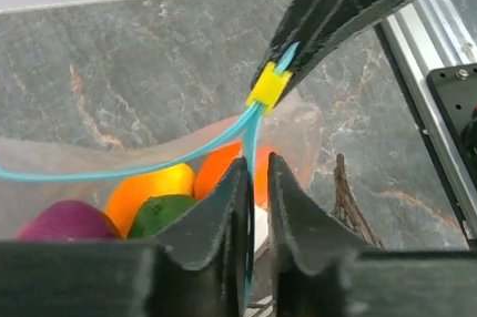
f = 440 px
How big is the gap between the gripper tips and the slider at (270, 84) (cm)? 3.3 cm
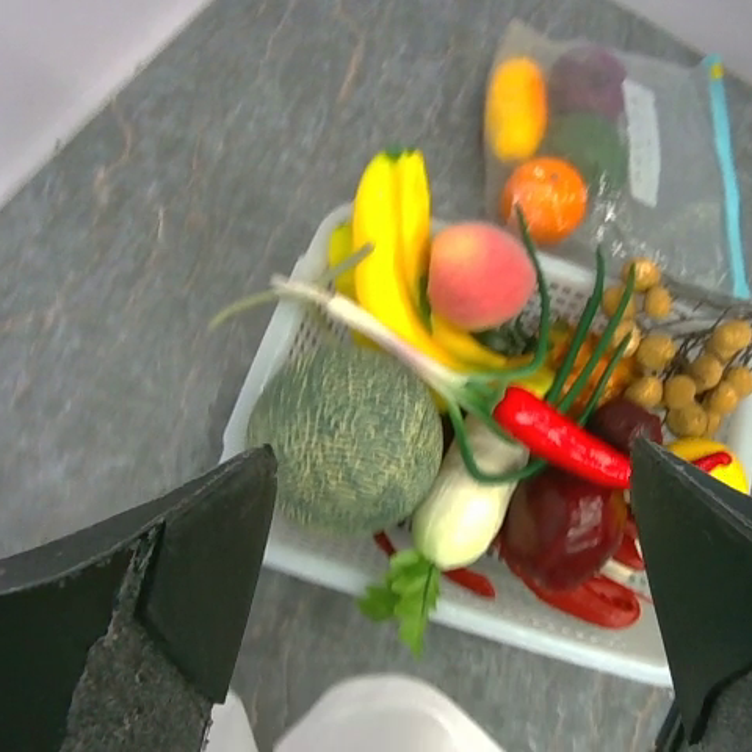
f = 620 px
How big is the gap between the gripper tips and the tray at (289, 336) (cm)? 30.0 cm
